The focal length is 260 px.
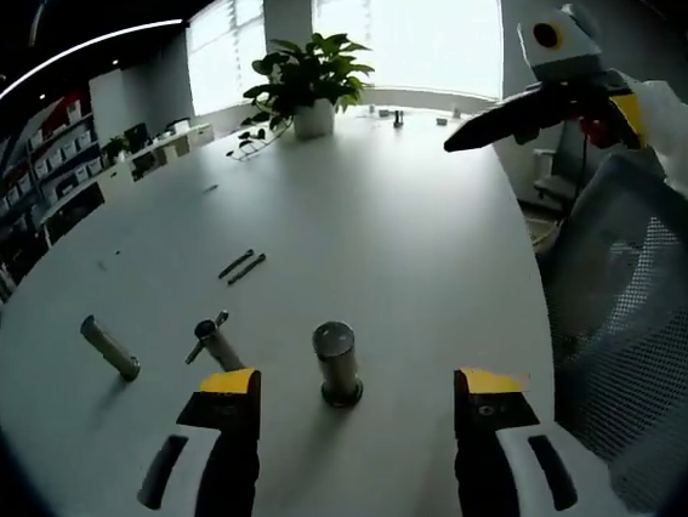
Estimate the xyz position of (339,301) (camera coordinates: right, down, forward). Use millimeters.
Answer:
(-4, 37, 220)

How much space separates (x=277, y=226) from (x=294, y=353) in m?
0.194

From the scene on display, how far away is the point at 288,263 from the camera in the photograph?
264 millimetres

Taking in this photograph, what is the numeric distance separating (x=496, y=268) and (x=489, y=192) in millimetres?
218

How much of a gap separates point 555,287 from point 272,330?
290 mm

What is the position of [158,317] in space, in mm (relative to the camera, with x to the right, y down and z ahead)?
(-193, 60, 208)

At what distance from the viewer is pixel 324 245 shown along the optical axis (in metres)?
0.286

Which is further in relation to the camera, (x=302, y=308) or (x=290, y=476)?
(x=302, y=308)

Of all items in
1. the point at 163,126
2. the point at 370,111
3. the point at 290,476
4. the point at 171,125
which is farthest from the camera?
the point at 163,126

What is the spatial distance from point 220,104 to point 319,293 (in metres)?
3.995

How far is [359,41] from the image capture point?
1.742 metres

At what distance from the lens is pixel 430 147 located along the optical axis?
623 mm

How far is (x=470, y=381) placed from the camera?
85 millimetres

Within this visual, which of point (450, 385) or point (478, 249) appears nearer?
point (450, 385)

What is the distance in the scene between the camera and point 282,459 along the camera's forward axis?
0.381 ft

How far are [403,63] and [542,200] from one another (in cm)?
177.0

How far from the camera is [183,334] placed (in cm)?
19.2

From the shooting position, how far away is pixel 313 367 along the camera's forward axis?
171 mm

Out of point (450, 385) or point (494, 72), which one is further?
point (494, 72)

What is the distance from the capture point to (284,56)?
1.900 feet

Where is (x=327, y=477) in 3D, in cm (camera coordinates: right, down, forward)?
(-1.1, 12.7, 10.7)

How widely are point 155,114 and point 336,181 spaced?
576.5 cm

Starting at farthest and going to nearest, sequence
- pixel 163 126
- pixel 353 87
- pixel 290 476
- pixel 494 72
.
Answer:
pixel 163 126 → pixel 494 72 → pixel 353 87 → pixel 290 476
